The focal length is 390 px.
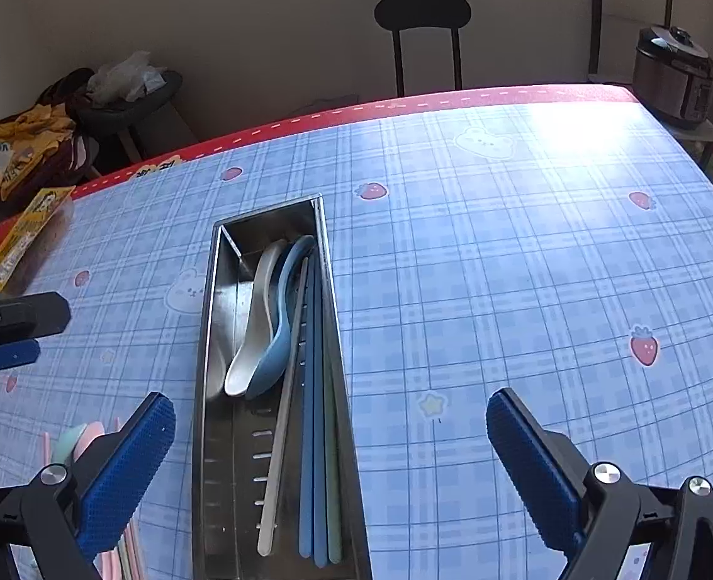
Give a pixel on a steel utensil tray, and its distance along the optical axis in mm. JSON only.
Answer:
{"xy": [351, 449], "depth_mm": 188}

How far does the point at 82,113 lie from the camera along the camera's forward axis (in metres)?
0.78

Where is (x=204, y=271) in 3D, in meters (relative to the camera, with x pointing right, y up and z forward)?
(-0.142, 0.017, 0.344)

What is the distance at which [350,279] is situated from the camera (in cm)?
30.5

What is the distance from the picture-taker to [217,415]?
0.751 ft

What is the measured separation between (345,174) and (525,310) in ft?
0.74

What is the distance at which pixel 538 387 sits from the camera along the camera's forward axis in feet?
0.74

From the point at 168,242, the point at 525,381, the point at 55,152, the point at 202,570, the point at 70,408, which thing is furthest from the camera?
the point at 55,152

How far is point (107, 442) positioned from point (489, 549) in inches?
7.90

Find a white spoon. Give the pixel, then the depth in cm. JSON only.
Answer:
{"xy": [250, 342], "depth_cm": 27.1}

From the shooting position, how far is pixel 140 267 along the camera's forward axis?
1.204ft

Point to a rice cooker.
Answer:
[674, 72]

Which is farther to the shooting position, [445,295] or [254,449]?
[445,295]

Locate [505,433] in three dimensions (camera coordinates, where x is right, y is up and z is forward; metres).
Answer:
(0.043, -0.041, 0.100)

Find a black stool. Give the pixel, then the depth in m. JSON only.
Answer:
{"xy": [423, 8], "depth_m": 0.768}

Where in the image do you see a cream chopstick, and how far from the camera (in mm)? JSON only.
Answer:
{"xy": [282, 424], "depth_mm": 239}

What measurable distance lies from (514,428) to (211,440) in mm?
186

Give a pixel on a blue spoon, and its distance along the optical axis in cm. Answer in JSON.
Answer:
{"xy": [282, 330], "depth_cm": 25.6}

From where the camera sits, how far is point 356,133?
0.43 metres

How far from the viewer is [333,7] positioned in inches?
35.56

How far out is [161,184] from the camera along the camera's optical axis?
45.7 cm

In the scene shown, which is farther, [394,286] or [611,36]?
[611,36]

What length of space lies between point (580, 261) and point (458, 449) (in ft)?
0.57
